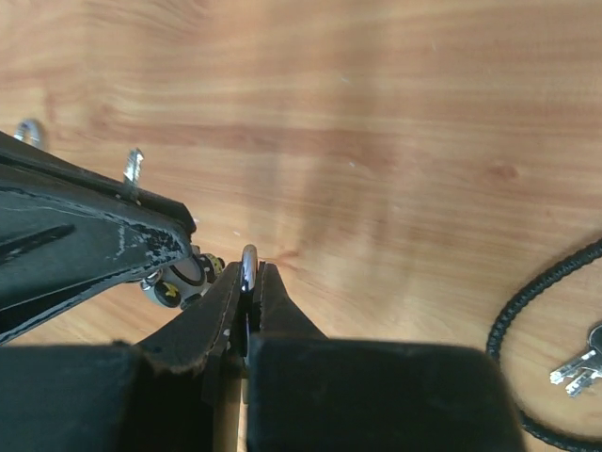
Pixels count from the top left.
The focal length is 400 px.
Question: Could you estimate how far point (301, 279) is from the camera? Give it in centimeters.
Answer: 21.6 cm

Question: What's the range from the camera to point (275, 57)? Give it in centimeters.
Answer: 21.4 cm

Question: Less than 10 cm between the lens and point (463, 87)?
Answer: no

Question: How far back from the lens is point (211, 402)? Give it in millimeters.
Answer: 61 mm

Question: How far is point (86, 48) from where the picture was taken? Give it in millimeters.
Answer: 308 mm

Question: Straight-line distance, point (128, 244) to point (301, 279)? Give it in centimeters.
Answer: 11.3 cm

